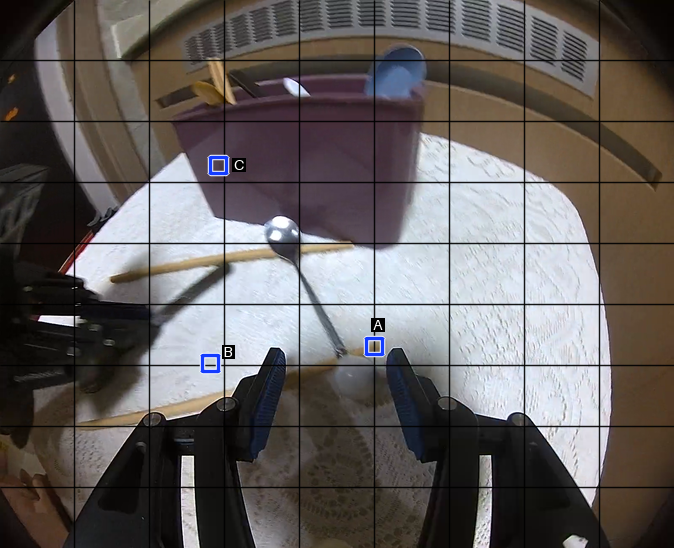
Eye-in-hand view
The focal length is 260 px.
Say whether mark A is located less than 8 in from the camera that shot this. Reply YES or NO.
YES

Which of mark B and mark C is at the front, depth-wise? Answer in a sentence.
The nearer one is mark B.

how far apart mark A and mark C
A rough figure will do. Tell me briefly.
Close to 7 in.

